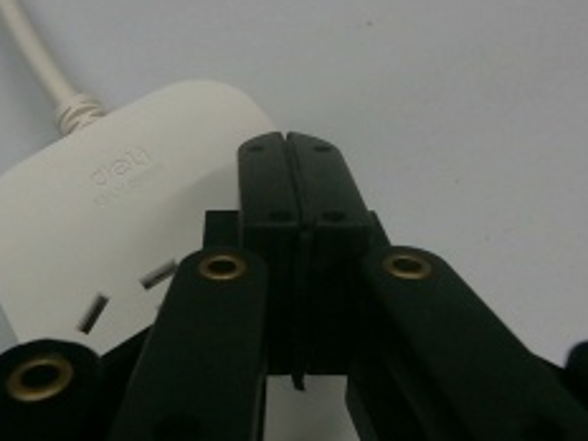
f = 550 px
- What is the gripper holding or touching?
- The gripper's jaws are closed and it doesn't appear to be holding anything.
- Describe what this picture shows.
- A black gripper with brass-colored rings at its joints is seen above a pale surface, with a white power strip and its cable to the left.
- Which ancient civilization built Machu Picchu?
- The Inca
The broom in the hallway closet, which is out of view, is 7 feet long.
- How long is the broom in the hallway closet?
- The broom is 7 feet long.
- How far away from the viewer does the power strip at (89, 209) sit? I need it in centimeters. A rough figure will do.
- 11cm.
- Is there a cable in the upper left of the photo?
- Yes, a white cable is visible in the upper left.
